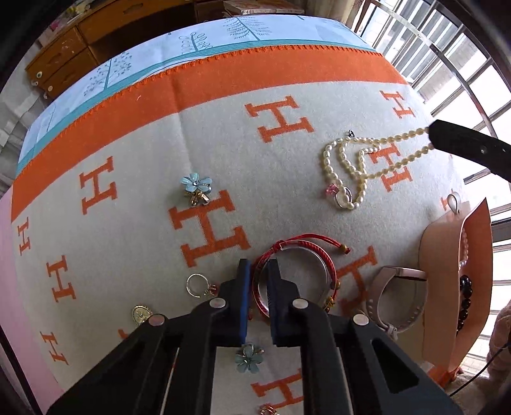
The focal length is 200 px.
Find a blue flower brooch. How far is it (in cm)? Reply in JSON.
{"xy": [195, 188], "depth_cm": 12.3}
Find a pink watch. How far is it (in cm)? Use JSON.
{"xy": [396, 297], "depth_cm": 12.9}
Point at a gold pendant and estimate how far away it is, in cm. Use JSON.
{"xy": [140, 314], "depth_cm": 11.7}
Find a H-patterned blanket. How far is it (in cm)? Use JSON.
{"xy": [127, 159], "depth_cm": 13.9}
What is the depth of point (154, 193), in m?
0.135
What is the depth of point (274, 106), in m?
0.153
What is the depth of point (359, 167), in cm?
14.7
